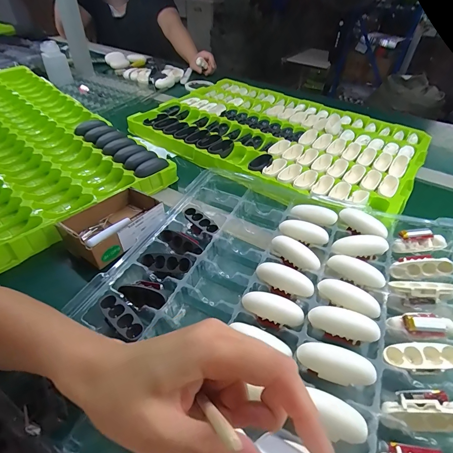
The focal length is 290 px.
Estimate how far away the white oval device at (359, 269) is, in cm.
35.4
